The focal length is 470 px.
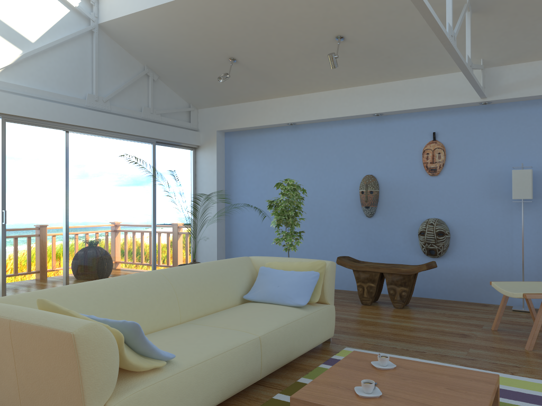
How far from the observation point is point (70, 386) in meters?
1.80

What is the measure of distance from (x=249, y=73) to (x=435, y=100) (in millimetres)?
2271

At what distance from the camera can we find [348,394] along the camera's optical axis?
219 cm

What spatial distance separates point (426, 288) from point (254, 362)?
3.44 meters

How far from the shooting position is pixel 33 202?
485cm

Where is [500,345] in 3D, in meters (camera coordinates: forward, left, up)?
(3.64, -1.78, -1.11)

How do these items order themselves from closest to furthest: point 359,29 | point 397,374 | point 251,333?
1. point 397,374
2. point 251,333
3. point 359,29

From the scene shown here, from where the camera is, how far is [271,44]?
5291 millimetres

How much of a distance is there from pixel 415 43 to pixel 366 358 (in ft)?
11.3

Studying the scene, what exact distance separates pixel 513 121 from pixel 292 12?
263 cm

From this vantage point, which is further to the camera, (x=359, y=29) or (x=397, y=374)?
(x=359, y=29)

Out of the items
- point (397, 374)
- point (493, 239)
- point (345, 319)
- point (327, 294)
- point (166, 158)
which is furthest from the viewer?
point (166, 158)

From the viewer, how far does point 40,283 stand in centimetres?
492

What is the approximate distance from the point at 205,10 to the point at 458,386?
14.1 ft

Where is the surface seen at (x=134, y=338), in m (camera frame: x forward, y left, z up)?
(2.04, 0.59, -0.59)

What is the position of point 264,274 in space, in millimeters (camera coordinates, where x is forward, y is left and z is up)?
(3762, 49, -571)

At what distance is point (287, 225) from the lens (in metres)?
5.26

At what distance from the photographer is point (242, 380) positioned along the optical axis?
2562 mm

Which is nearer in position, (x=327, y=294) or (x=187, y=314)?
(x=187, y=314)

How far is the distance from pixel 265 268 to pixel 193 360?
5.13ft

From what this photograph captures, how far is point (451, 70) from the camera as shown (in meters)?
5.14

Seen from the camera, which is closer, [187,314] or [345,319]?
[187,314]

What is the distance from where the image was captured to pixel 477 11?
430cm
